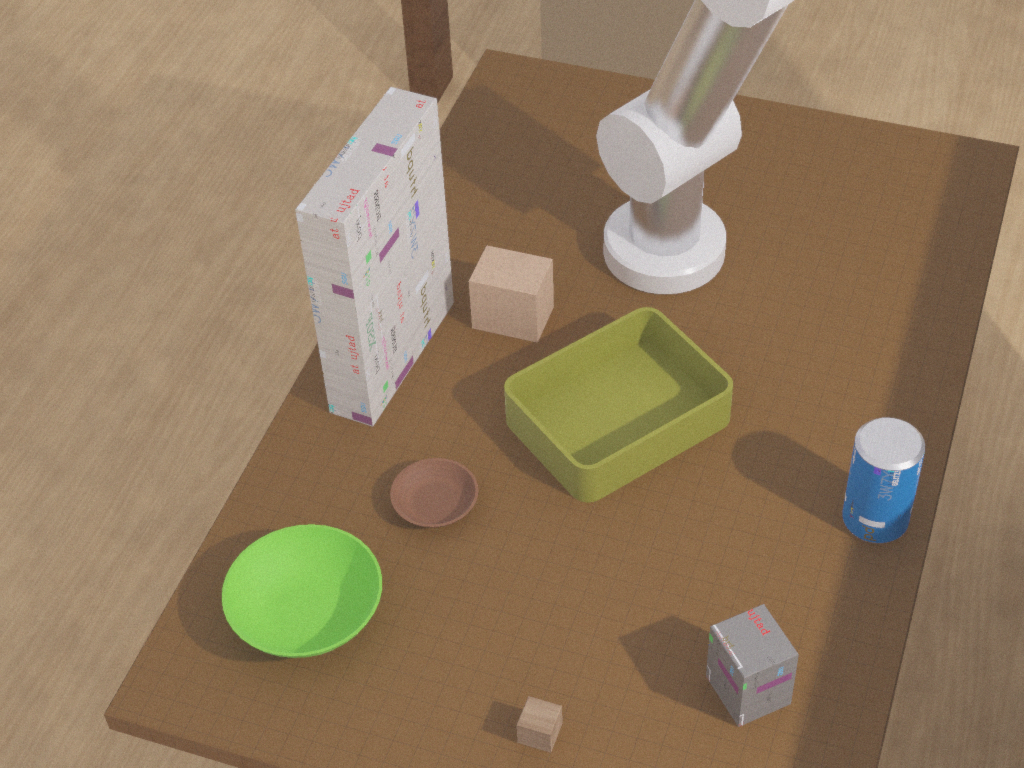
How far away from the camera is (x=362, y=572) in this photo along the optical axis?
169.0 centimetres

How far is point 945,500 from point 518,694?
111.4 cm

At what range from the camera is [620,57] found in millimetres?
2941

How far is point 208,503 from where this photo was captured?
257.2 centimetres

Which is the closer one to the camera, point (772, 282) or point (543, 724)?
point (543, 724)

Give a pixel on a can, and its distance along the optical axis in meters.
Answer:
(883, 479), 1.642 meters

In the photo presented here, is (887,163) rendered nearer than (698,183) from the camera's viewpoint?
No

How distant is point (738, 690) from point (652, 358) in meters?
0.462

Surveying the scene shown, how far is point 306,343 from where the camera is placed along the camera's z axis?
2788mm

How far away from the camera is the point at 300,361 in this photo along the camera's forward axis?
108.72 inches

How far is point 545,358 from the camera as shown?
183.1cm

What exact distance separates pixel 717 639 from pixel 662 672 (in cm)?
9.4

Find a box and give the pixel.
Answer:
(751,665)

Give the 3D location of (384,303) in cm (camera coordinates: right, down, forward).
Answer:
(-13.1, -8.3, 177.8)

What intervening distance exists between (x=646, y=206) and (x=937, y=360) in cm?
35.9

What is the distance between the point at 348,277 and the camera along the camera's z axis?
168.4 centimetres

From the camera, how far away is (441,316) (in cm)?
194.3

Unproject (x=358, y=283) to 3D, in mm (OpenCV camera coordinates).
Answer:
(-151, -99, 1701)

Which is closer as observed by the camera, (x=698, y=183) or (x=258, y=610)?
(x=258, y=610)
